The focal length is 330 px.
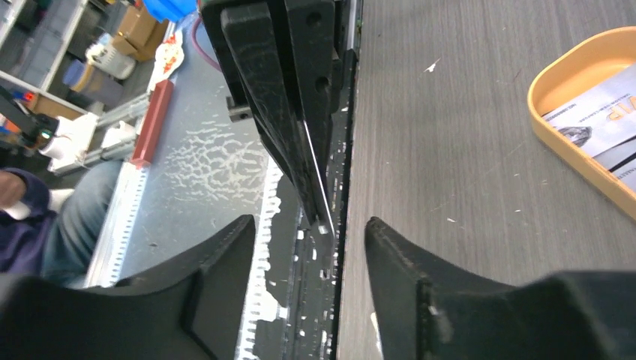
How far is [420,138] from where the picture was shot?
0.368 m

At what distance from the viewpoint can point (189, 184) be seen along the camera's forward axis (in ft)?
1.888

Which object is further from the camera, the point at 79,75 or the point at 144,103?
the point at 79,75

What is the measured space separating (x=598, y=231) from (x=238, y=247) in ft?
0.953

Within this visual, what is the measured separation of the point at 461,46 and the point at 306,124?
29.7 centimetres

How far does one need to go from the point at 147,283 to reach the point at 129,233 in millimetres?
648

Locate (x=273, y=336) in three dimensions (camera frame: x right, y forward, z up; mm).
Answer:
(-48, 378, -178)

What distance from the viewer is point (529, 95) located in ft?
0.908

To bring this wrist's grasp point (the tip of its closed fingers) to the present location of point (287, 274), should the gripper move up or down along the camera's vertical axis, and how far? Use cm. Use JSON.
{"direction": "down", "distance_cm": 9.2}

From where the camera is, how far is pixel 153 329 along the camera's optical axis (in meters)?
0.053

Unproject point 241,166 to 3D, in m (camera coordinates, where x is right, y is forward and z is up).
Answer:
(-0.115, 0.516, 0.029)

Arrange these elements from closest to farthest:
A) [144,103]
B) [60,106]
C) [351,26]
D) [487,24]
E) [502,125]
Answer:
[502,125] < [487,24] < [351,26] < [144,103] < [60,106]

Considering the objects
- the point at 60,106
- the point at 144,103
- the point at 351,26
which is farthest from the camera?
the point at 60,106

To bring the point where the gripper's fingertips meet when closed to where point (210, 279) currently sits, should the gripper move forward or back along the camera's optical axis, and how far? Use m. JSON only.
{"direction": "back", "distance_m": 0.068}

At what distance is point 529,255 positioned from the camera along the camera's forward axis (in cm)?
27.4

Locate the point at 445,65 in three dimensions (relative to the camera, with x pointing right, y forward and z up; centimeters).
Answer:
(15.5, 38.2, 14.0)

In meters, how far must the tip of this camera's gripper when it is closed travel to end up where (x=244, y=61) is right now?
0.082

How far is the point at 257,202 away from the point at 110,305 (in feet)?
1.402

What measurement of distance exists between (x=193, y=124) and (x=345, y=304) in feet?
1.542

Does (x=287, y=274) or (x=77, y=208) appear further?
(x=77, y=208)

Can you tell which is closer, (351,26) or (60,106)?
(351,26)

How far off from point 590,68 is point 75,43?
13.632 feet

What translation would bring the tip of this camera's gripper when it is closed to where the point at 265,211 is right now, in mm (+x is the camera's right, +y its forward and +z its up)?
(-64, 304, -21)

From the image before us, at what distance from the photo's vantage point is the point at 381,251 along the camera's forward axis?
0.104m

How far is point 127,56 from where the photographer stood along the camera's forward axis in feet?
10.474

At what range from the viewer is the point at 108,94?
123.45 inches

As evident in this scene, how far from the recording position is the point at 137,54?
3169 millimetres
